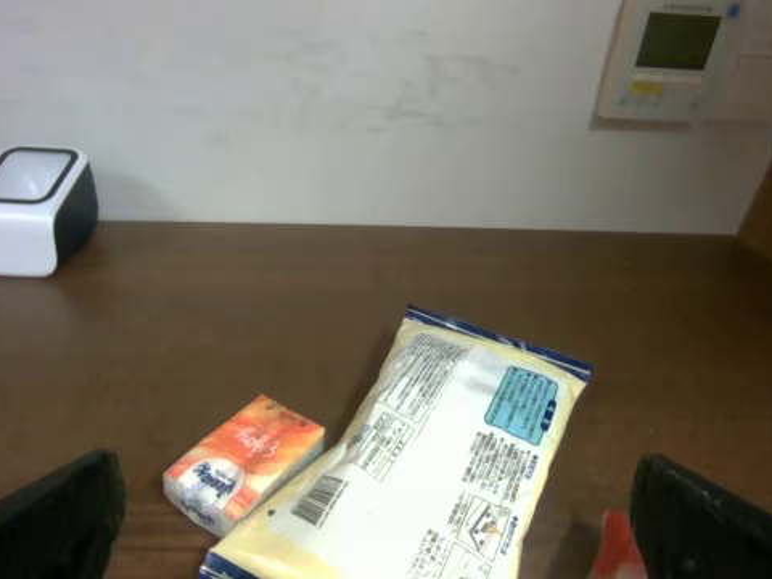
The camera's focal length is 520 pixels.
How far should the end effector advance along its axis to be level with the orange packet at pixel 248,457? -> 14.3 centimeters
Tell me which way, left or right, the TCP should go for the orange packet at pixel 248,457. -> left
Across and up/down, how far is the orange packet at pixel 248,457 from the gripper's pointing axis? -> 6.8 centimeters left, 12.6 centimeters down
